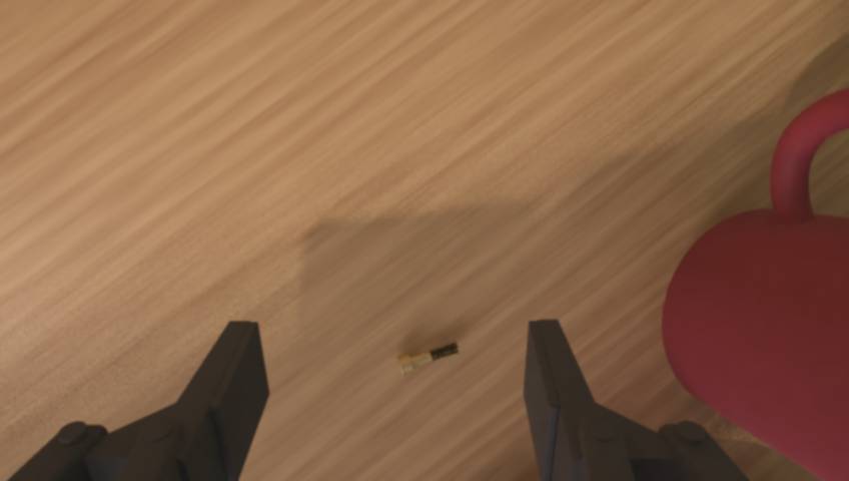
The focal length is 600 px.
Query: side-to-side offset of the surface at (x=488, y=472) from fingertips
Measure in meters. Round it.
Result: Right: 0.03 m.
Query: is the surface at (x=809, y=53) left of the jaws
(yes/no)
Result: No.
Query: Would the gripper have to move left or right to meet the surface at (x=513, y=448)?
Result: Right.
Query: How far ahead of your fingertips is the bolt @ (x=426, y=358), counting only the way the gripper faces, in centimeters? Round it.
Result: 3 cm.
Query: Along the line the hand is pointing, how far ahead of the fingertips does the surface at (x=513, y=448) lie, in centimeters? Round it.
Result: 3 cm.
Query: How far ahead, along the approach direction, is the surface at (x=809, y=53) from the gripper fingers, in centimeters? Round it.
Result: 9 cm.
